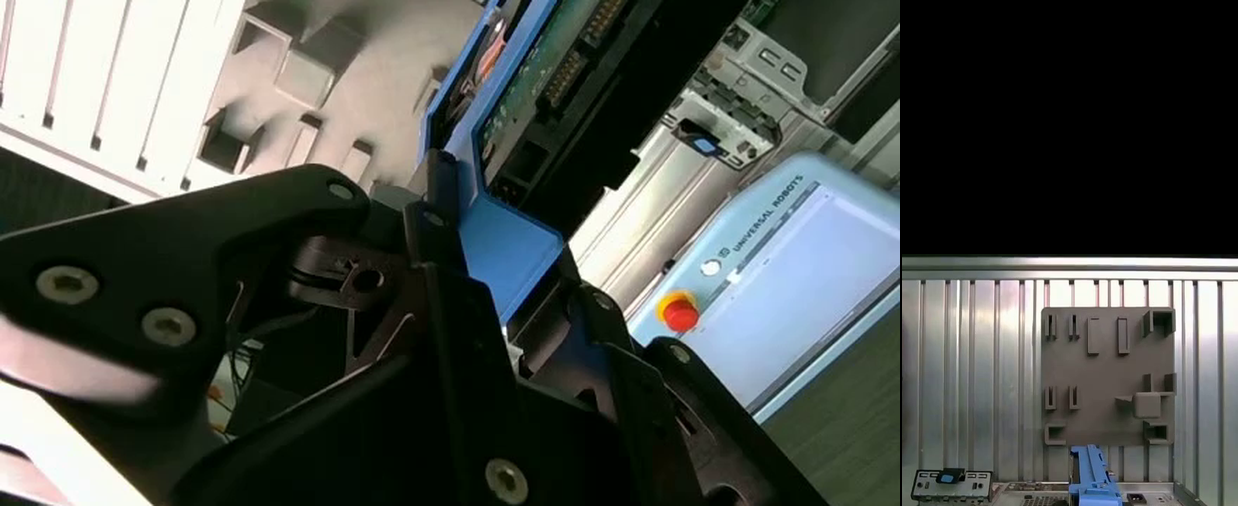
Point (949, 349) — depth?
roughly 48.1 centimeters

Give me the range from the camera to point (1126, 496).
roughly 43.0 centimeters

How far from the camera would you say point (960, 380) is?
roughly 47.9 centimeters

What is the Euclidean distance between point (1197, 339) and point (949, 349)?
roughly 39.5 centimeters

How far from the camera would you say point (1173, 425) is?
roughly 46.5 centimeters

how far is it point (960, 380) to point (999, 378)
roughly 6.1 centimeters

